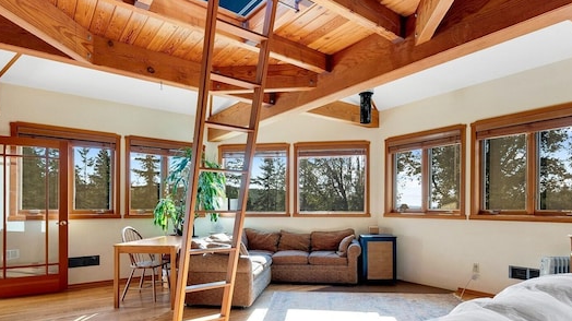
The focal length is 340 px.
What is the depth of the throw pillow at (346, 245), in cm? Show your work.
Edge pixels: (354, 234), (339, 255)
True size ≈ 39.2 cm
Size in the image = sqrt((354 - 339)^2 + (255 - 234)^2) = 26 px
Depth = focal length * true size / size in the image = 340 * 39.2 / 26 = 512.6 cm
